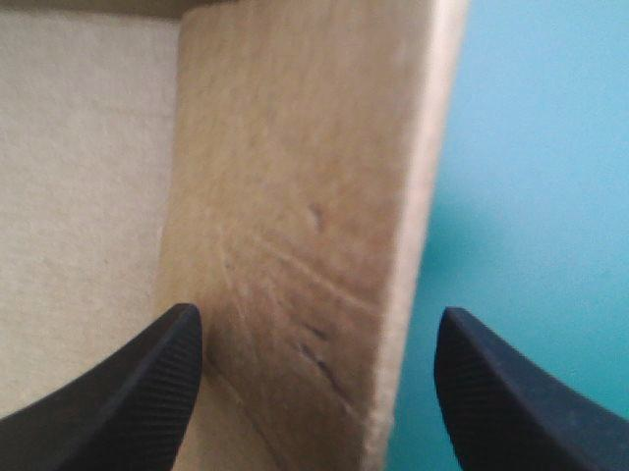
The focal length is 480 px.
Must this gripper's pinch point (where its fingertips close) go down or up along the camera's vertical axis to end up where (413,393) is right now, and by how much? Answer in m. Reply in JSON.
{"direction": "down", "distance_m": 0.037}

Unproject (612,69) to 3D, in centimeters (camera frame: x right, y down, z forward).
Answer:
(9.6, -4.6, 15.7)

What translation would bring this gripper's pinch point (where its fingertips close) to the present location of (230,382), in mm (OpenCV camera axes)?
(-22, 11, 1)

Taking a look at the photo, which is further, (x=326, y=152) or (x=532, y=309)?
(x=532, y=309)

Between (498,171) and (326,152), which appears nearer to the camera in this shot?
(326,152)

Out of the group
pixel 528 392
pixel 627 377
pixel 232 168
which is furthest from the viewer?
pixel 627 377

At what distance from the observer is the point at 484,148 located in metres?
0.17

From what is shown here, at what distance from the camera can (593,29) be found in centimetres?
15.4

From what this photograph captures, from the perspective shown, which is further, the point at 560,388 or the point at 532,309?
the point at 532,309

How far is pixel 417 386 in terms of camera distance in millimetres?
185

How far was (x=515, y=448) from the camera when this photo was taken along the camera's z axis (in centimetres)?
8.0

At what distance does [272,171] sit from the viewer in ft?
0.35

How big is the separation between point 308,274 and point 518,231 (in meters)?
0.10

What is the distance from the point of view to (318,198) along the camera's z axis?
9.2 centimetres

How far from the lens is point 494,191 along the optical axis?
168mm

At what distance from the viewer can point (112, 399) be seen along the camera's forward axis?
3.03 inches

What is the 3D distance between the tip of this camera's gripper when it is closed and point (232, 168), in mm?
49

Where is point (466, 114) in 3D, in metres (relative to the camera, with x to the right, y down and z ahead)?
(0.051, -0.033, 0.164)

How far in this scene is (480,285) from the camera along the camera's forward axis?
6.92 inches

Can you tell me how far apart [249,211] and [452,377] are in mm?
60

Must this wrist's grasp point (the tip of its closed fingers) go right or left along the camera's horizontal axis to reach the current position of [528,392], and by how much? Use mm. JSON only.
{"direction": "right", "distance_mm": 35}

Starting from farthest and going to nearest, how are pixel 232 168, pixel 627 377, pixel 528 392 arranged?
pixel 627 377 → pixel 232 168 → pixel 528 392

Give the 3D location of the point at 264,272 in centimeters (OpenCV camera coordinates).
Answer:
(-1.1, 1.3, 10.9)

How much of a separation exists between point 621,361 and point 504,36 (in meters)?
0.12

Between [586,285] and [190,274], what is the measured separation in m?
0.14

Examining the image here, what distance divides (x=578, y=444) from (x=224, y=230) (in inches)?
3.56

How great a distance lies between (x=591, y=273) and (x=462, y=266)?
0.04 meters
